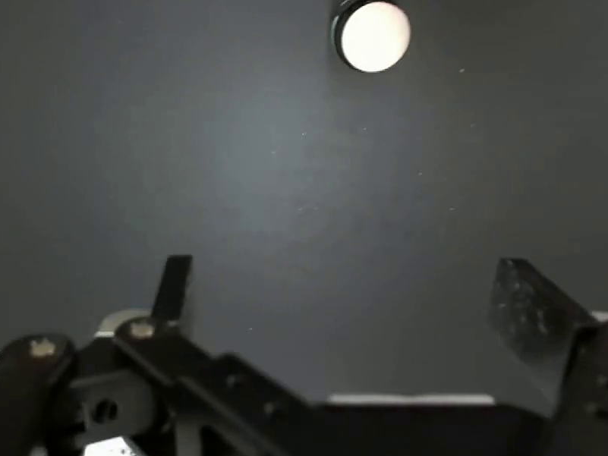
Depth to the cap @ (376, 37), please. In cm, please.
about 46.8 cm
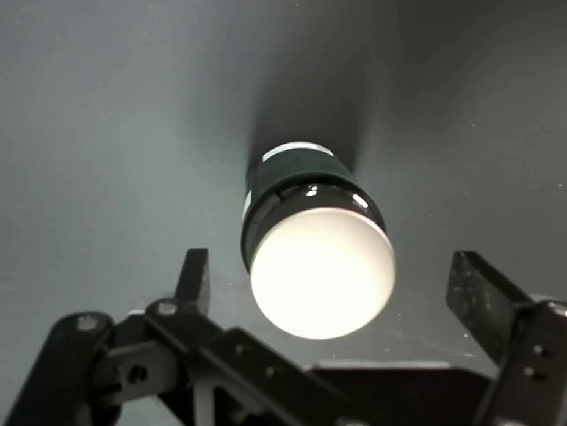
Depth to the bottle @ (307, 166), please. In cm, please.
about 21.4 cm
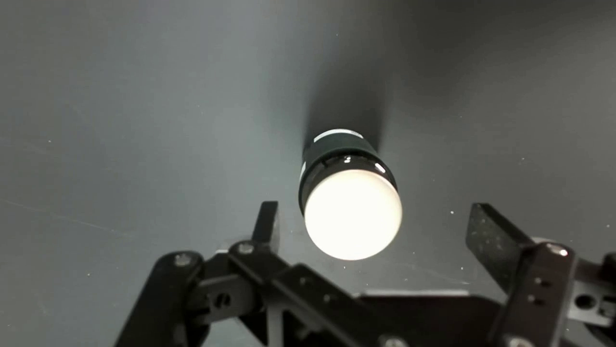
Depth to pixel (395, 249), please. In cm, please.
about 33.7 cm
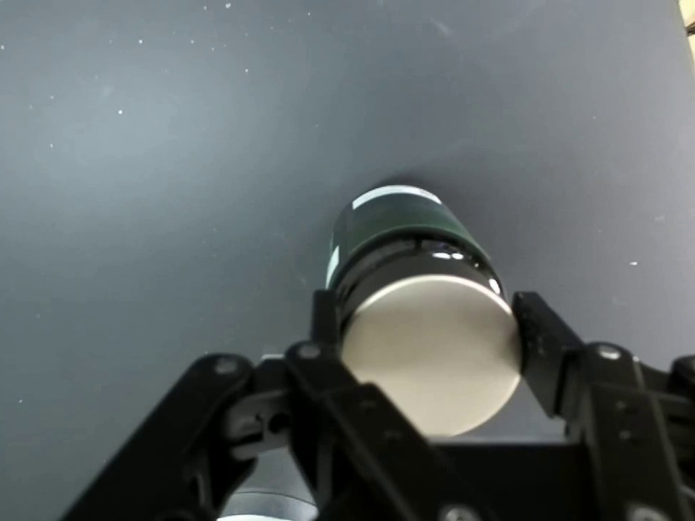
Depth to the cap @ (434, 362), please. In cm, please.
about 15.8 cm
